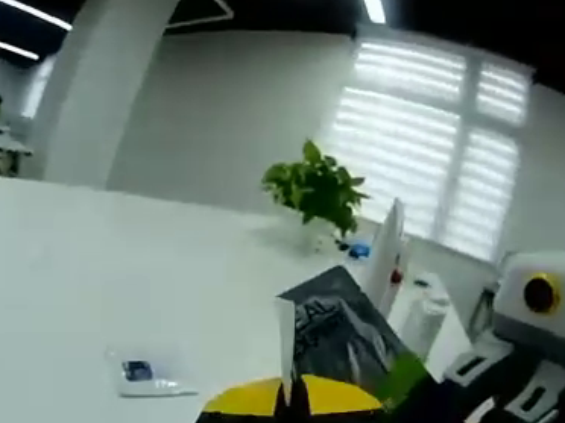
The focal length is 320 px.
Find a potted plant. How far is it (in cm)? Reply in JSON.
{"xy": [315, 185], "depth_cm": 104.2}
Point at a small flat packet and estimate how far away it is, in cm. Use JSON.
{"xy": [148, 376], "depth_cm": 22.0}
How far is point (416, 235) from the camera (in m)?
2.345
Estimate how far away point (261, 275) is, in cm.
63.5
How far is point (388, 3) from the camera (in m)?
2.185
